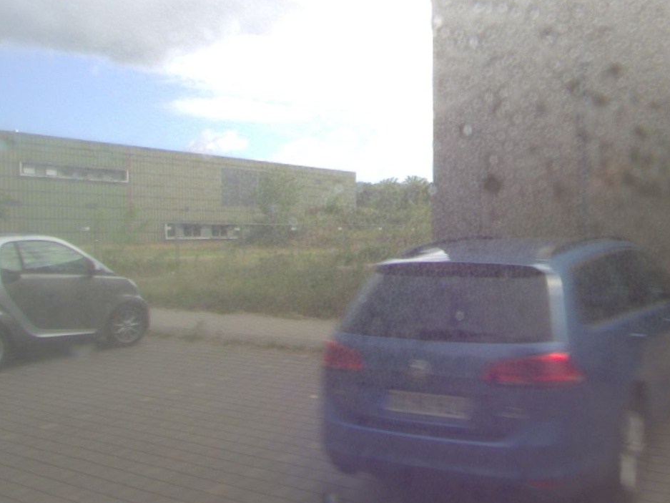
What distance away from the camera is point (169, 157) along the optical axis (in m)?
79.2

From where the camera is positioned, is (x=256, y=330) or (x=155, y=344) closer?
(x=155, y=344)

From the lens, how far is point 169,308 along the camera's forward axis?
13.9 m

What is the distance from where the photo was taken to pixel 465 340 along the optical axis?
3418mm

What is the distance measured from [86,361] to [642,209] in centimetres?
1244

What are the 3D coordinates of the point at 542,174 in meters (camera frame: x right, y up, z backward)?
(5.30, 1.88, -17.33)

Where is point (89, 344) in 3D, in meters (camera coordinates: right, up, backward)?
(-3.33, -1.23, -10.31)

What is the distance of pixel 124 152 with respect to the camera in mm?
75004

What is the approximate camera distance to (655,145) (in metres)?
15.5

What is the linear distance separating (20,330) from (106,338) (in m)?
1.78

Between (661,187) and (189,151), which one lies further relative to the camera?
(189,151)

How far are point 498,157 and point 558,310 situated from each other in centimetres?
1535

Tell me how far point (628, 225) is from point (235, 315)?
9.46 metres

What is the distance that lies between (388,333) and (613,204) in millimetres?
14196

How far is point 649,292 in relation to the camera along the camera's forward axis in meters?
4.56

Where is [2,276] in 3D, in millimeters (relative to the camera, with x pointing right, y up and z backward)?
(-3838, -276, -8900)

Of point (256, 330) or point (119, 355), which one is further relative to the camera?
point (256, 330)

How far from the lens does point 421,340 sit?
348cm

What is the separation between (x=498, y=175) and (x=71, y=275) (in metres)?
11.7

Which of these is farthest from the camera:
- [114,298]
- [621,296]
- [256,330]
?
[256,330]

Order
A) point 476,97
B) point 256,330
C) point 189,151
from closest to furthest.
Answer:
1. point 256,330
2. point 476,97
3. point 189,151

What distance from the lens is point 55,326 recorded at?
9324 mm

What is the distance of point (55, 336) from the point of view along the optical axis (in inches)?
368
